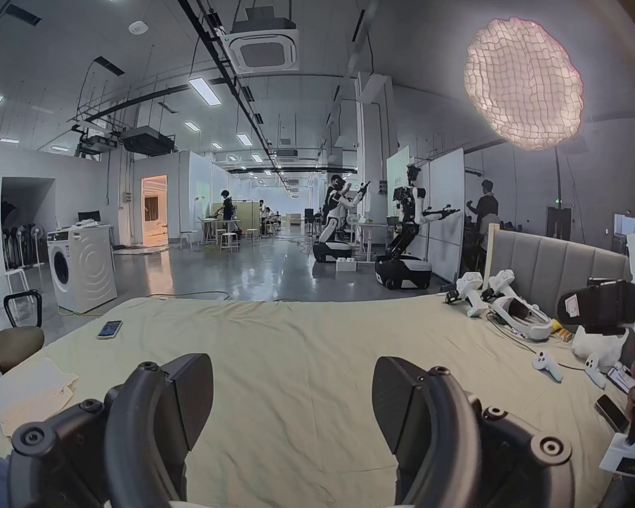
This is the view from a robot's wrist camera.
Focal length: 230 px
What's the z-distance of the surface at (208, 429) from the camera? In meters, please. Answer in a sentence. -> The surface at (208, 429) appears at a camera distance of 0.31 metres.
How far away does the surface at (150, 274) sit from the point where this was shot? In meters, please. Tell me briefly. -> The surface at (150, 274) sits 3.05 metres from the camera.
Can you tell me whether the surface at (136, 160) or the surface at (160, 108) is closer to the camera? Answer in a sentence. -> Between the surface at (136, 160) and the surface at (160, 108), the one that comes first in depth is the surface at (160, 108).
Compute the depth of the surface at (142, 235) in camera coordinates. In meters, please. Answer in a sentence. -> The camera sees the surface at (142, 235) at a depth of 5.71 metres.
Can you tell if the surface at (235, 68) is closer to the camera than the surface at (188, 68)? (yes/no) -> Yes
